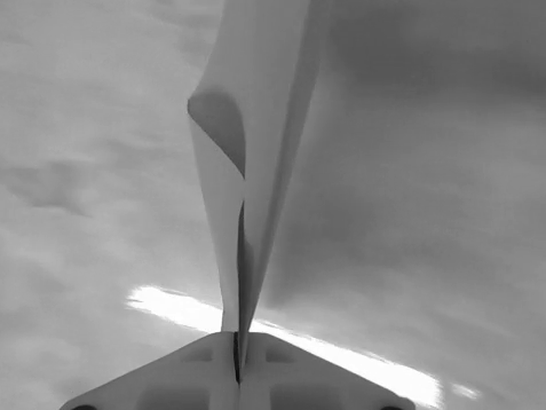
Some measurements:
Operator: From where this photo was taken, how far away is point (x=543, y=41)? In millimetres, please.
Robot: 159 mm.
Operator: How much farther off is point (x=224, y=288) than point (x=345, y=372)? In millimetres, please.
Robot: 130 mm.
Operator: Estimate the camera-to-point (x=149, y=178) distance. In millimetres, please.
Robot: 206 mm.
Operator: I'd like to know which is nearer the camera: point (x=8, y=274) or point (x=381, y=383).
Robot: Point (x=381, y=383).
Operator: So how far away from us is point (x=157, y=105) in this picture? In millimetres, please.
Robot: 199 mm.
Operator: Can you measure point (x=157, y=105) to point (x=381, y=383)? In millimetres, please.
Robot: 154 mm.
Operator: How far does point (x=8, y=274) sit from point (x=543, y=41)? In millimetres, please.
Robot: 268 mm.
